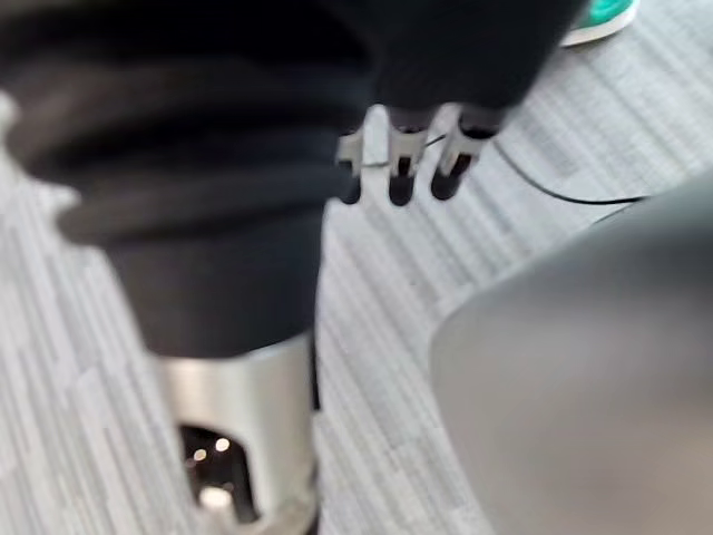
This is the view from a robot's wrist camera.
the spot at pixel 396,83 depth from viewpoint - 7 cm
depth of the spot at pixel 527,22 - 7 cm
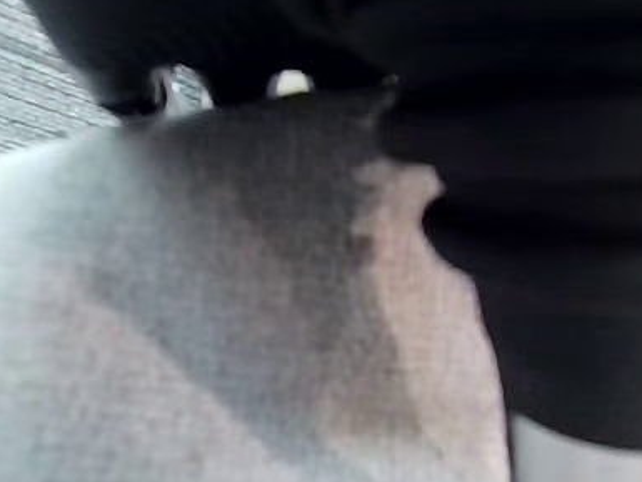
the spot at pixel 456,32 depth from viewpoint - 5 cm
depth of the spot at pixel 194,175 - 12 cm
